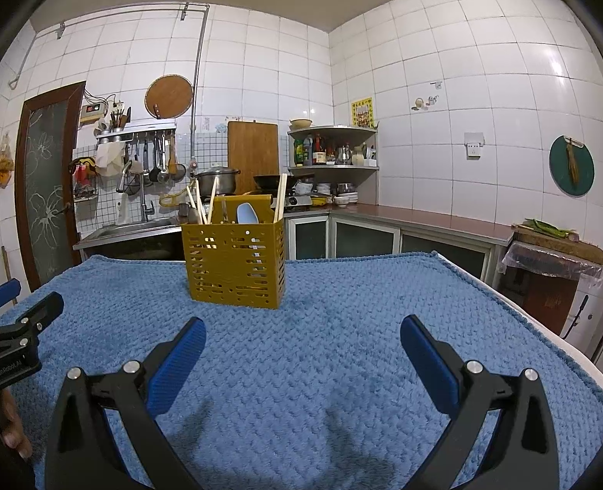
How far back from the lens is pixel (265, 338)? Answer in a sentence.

Pixel (265, 338) sits 27.5 centimetres from the camera.

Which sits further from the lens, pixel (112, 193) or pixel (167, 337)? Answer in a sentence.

Seen from the camera, of pixel (167, 337) and pixel (112, 193) the further one is pixel (112, 193).

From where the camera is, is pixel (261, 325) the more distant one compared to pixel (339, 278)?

No

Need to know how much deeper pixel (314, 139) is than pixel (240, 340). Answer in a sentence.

The difference in camera distance, pixel (314, 139) minus pixel (240, 340), is 153.7 centimetres.

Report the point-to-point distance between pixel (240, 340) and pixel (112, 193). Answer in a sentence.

The 3D distance between pixel (240, 340) and pixel (112, 193) comes to 160.5 centimetres.

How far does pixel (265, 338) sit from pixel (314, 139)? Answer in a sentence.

Pixel (314, 139) and pixel (265, 338) are 182.0 centimetres apart.

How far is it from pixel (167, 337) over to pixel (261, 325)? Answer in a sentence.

The distance of pixel (167, 337) from pixel (261, 325) is about 13.0 centimetres.

